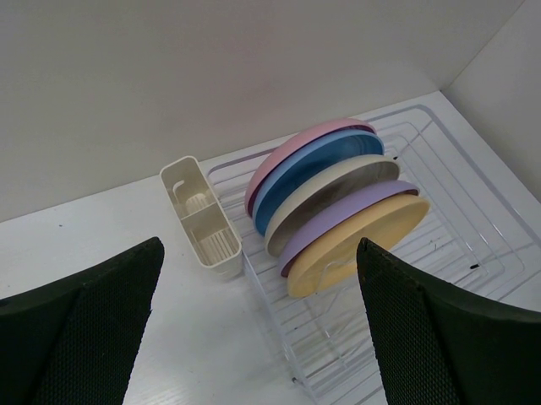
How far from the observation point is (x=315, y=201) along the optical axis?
36.2 centimetres

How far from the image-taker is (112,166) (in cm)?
44.2

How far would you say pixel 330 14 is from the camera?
0.394m

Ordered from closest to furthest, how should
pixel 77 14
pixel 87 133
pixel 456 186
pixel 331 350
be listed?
1. pixel 77 14
2. pixel 87 133
3. pixel 331 350
4. pixel 456 186

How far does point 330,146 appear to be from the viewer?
35.7cm

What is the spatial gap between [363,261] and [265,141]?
476 millimetres

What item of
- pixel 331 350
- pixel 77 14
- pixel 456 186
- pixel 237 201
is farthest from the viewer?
pixel 456 186

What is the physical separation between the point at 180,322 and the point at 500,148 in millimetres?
744

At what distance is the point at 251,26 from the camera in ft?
1.156

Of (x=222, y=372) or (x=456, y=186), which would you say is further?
(x=456, y=186)

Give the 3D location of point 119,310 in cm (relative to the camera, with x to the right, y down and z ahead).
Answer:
(-4.9, 3.4, 10.7)

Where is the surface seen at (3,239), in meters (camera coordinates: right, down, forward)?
(-0.345, 0.044, 0.425)

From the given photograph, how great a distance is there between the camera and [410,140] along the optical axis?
0.669m

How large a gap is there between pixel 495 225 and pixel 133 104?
645 millimetres

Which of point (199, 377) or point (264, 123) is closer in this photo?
point (199, 377)

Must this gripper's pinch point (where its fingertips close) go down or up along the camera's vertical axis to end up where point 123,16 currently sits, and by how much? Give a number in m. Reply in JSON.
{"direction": "up", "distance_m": 0.177}

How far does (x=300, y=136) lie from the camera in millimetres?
357

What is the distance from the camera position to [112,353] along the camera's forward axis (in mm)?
102

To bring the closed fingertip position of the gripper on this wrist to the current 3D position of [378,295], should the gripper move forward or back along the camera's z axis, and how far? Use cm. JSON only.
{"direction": "back", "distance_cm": 3.3}

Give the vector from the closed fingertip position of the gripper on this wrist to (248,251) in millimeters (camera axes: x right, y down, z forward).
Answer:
(-26, 50, 336)

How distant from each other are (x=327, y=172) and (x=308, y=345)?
244 mm

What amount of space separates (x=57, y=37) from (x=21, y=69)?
0.141ft

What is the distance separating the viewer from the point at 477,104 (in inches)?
29.04

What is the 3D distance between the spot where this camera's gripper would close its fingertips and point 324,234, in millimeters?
189

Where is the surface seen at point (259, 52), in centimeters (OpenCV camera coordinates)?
(-1.4, -18.2, 39.2)

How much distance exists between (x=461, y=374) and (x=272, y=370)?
1.306 feet

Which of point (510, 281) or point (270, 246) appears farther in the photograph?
point (510, 281)
